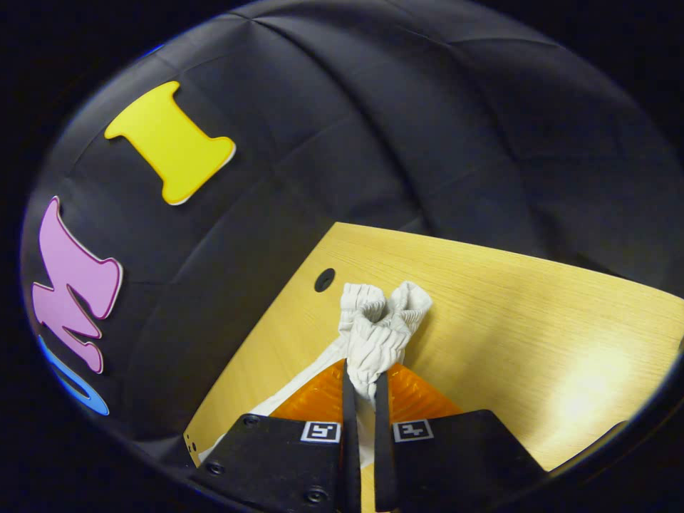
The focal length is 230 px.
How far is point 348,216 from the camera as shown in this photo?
0.538 m

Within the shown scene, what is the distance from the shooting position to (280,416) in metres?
0.071

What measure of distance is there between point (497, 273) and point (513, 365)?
0.113 m

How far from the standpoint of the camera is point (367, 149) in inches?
18.43

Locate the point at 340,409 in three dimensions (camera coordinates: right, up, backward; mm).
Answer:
(-3, -77, -80)

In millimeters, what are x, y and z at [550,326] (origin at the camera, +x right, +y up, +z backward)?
(185, -71, -130)

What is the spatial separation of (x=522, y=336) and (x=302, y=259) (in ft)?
1.494

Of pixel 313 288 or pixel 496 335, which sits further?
pixel 313 288

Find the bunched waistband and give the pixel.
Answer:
(380, 324)

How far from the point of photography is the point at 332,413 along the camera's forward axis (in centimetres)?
7.6

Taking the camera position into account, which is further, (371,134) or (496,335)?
(371,134)

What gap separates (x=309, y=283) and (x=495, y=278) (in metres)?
0.339

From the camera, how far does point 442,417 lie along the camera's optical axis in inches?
2.31

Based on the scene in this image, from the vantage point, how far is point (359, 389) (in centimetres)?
10.1

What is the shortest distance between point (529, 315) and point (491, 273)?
0.070 m

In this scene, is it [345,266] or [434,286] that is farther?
[345,266]

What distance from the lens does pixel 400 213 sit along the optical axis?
1.925 ft

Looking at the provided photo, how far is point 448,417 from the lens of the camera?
5.8 cm
